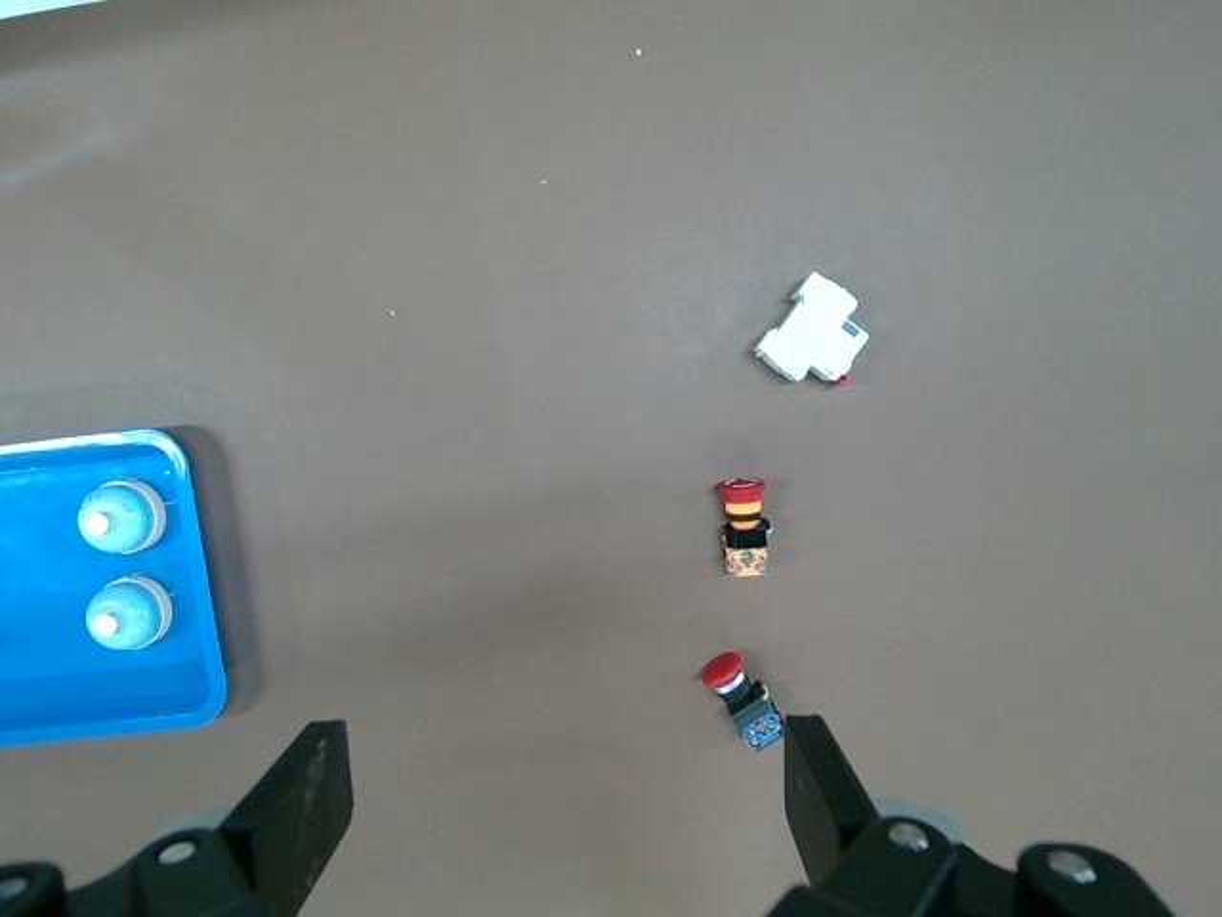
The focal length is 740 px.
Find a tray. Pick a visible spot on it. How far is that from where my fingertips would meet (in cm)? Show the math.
Where the fingertips would meet: pixel (566, 730), depth ≈ 16.4 cm
Tray: pixel (65, 686), depth ≈ 67.3 cm
Ahead = object depth − fingertip depth = 67.3 − 16.4 = 50.9 cm
Right of the fingertips ≈ -49.5 cm
Down from the fingertips ≈ 14.8 cm
Distance = √(ahead² + right² + down²) = √(50.9² + (-49.5)² + 14.8²) = 72.5 cm
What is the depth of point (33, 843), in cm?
69.5
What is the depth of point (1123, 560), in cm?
61.8
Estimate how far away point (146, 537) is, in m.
0.631
